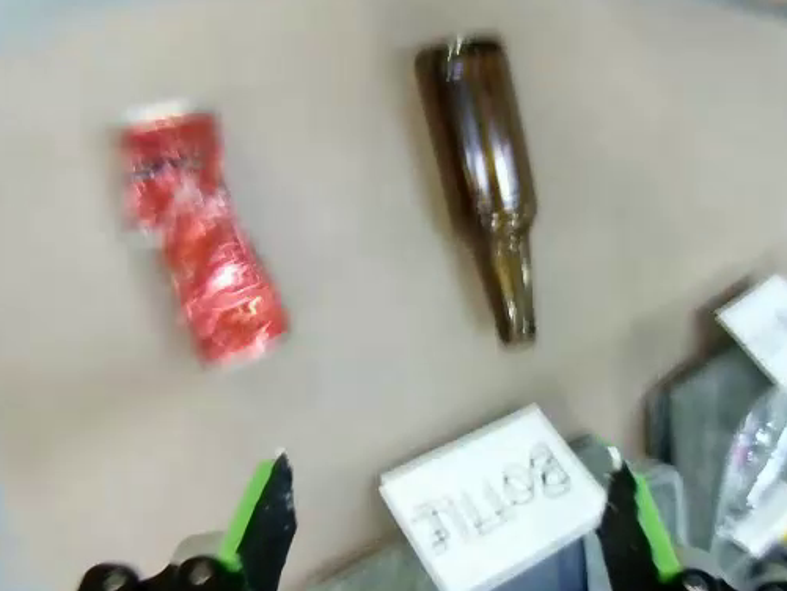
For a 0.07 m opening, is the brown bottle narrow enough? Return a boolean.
True

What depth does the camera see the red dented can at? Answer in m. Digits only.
0.232

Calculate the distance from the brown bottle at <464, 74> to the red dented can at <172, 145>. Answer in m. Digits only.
0.158

